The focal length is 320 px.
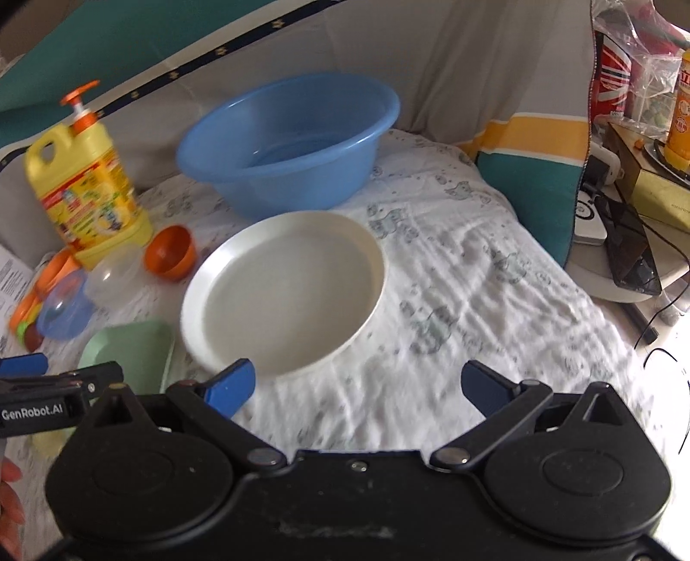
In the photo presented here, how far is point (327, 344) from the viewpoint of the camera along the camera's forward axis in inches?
9.46

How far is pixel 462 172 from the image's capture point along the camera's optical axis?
378mm

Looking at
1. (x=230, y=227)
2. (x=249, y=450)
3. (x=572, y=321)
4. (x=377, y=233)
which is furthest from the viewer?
(x=230, y=227)

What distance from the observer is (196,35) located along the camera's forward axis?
1.012 feet

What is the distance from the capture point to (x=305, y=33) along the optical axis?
35.2 centimetres

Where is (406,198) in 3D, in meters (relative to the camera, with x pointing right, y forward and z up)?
(0.056, 0.350, 0.097)

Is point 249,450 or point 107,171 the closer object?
point 249,450

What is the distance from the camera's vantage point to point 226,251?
12.53 inches

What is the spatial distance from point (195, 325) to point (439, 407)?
0.721 feet

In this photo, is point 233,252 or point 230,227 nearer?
point 233,252

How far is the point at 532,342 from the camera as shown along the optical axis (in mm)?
212

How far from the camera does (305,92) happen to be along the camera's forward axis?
1.340ft

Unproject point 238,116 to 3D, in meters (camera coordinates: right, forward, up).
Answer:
(-0.176, 0.404, 0.249)

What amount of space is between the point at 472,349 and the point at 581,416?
16.0 cm

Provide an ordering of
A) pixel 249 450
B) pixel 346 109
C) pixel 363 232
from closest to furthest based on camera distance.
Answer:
1. pixel 249 450
2. pixel 363 232
3. pixel 346 109

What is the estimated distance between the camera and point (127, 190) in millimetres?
344

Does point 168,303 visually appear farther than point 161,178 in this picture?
No

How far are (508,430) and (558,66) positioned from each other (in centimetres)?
41.0

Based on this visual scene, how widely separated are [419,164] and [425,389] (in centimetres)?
29.8

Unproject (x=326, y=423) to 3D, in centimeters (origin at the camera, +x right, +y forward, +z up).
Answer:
(-2.0, 19.7, -9.1)

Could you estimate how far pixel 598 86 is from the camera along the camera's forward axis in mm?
419

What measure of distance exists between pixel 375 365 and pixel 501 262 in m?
0.149

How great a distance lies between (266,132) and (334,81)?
0.427 feet
